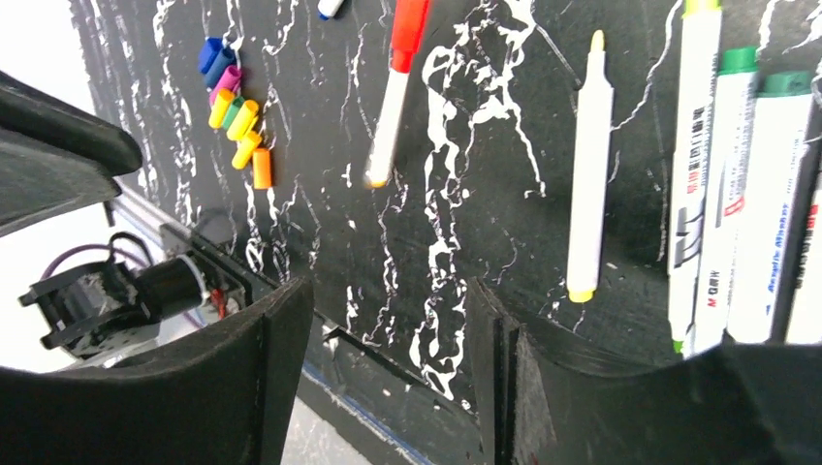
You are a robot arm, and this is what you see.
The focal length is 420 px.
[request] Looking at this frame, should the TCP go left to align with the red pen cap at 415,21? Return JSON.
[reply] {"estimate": false}
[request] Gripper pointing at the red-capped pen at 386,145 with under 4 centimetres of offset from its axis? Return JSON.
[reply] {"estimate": true}
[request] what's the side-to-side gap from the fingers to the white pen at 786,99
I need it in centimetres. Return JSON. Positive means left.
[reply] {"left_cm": -12.3}
